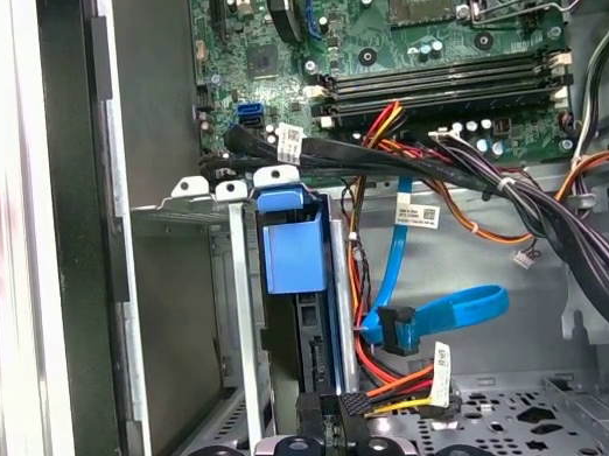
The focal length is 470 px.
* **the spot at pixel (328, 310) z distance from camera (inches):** 7.1
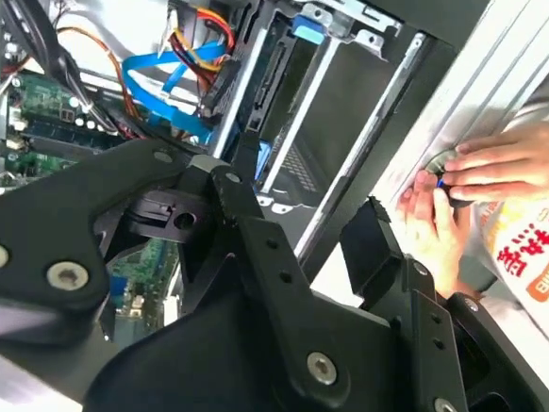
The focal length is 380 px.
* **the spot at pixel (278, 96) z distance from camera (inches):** 8.7
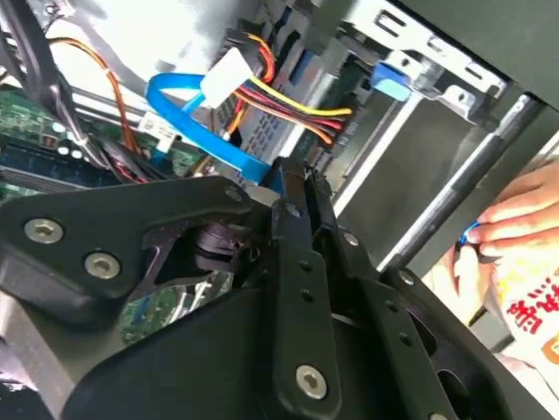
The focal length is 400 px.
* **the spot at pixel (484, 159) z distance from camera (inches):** 7.4
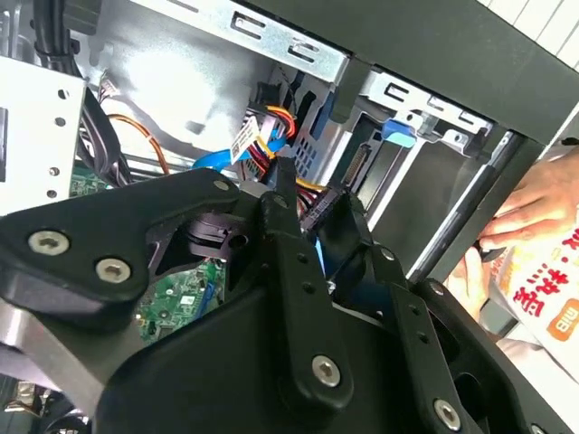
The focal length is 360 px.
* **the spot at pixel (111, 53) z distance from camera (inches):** 10.0
